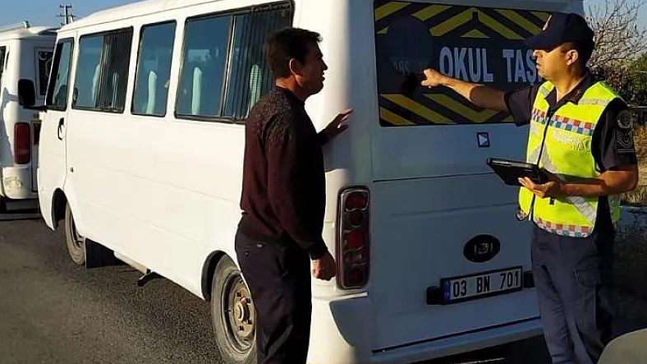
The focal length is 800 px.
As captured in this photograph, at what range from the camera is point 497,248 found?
444 cm

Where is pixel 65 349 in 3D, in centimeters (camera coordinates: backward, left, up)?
(-558, 176, -114)

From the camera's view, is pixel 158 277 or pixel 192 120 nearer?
pixel 192 120

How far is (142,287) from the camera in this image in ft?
23.2

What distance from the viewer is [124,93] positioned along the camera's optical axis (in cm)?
615

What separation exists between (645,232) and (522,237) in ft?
13.0

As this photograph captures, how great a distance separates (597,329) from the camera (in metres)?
3.45

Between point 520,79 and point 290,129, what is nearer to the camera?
point 290,129

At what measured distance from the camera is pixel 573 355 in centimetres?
363

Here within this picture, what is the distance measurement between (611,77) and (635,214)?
6.21 meters

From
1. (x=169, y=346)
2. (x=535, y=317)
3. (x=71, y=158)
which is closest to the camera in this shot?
(x=535, y=317)

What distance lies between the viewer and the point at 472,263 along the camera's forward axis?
14.3ft

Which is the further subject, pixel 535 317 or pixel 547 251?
pixel 535 317

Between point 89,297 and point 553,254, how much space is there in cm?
451

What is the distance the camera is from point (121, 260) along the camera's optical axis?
23.3 feet

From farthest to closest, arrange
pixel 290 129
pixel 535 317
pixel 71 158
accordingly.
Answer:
1. pixel 71 158
2. pixel 535 317
3. pixel 290 129

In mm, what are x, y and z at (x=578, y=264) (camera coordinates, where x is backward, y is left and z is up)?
(-3449, -1113, -359)

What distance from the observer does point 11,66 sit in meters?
10.2

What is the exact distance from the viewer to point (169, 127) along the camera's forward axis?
5306mm

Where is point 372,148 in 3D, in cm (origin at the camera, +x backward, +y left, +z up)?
(-397, -24, 17)

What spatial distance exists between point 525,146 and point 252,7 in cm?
174

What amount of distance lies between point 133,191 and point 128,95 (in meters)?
0.72

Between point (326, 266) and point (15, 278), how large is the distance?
4926 millimetres
